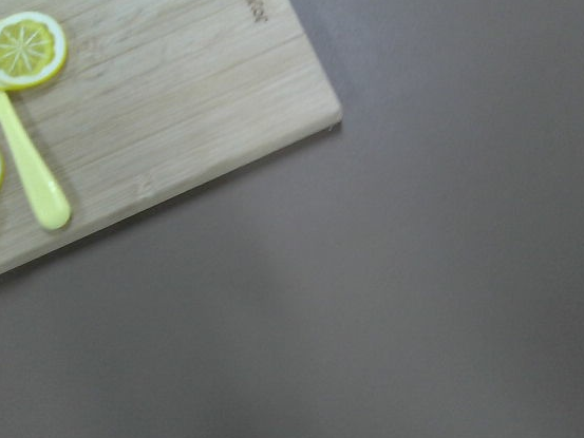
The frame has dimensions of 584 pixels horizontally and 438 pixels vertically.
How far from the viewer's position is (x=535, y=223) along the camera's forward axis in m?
0.325

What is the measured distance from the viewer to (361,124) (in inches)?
13.62

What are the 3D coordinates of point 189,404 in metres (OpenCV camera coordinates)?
(-0.066, 0.120, 0.319)

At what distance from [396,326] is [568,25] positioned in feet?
0.825

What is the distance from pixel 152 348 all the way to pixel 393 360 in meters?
0.159

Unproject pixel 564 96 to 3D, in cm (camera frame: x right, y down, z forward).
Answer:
(19.2, -8.7, 33.9)

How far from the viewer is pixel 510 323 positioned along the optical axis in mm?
315

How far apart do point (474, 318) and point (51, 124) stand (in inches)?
12.47

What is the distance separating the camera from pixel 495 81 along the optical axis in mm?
345

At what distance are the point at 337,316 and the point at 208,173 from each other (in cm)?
12.8

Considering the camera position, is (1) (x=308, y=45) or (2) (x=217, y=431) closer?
(2) (x=217, y=431)

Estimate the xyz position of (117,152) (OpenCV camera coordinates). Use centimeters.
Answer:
(-11.9, -4.6, 33.6)

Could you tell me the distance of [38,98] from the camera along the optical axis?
0.348 metres

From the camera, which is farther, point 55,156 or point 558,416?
point 55,156

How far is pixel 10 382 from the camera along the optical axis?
33.0cm

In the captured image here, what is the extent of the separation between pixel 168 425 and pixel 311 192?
0.179 meters

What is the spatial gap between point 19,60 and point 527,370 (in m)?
0.402

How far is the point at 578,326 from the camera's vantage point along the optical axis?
1.021ft

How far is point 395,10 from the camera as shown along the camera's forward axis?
1.183 feet

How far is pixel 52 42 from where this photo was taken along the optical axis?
35.3cm
